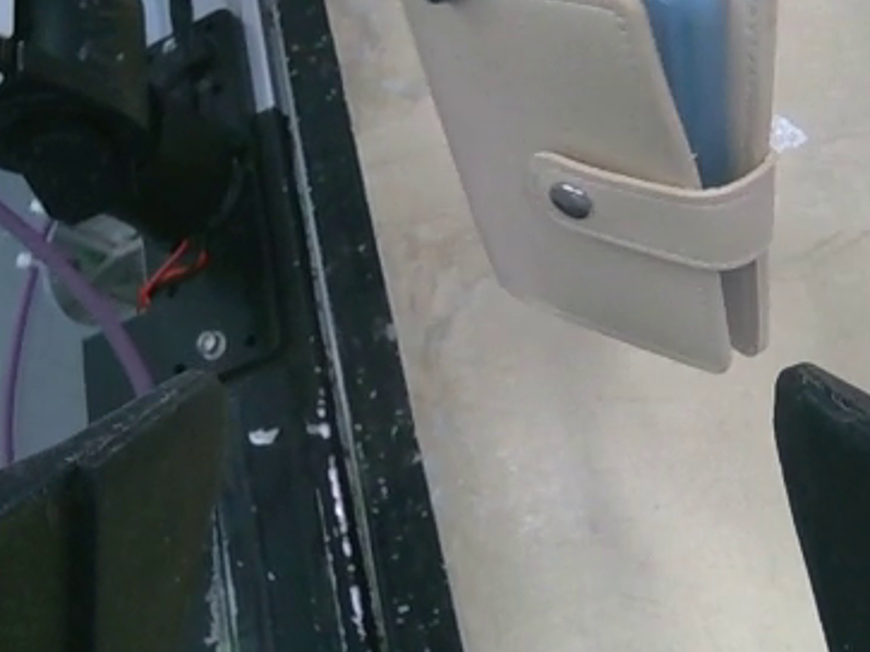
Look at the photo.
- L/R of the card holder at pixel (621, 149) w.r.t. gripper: Right.
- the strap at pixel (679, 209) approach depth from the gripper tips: 44 mm.
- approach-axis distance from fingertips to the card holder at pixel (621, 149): 50 mm.
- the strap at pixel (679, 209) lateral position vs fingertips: 35 mm to the right.
